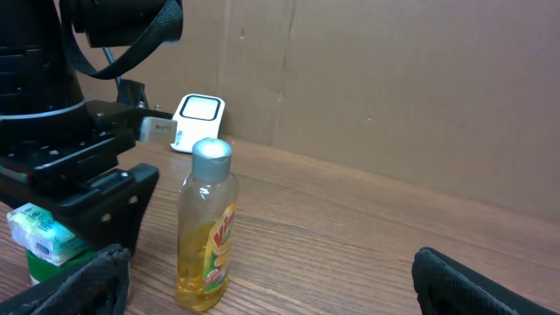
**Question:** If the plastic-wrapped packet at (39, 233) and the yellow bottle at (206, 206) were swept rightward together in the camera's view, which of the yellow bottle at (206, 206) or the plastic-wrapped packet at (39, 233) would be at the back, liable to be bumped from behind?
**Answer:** the plastic-wrapped packet

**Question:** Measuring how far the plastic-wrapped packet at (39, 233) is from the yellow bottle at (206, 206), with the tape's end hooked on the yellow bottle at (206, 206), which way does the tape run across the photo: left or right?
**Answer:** left

